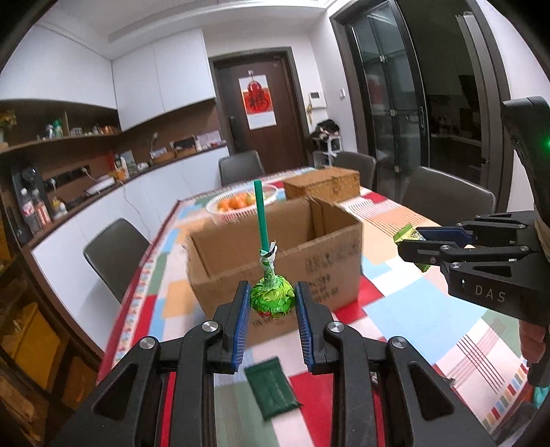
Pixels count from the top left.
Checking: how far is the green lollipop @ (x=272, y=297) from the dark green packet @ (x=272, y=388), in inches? Roughly 7.8in
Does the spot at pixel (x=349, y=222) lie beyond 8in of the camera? Yes
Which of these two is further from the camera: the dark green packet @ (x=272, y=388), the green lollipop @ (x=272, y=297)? The dark green packet
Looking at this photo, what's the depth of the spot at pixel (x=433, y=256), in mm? Roughly 119mm
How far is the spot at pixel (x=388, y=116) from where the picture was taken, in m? Roughly 1.419m
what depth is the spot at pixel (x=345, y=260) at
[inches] Roughly 10.8in
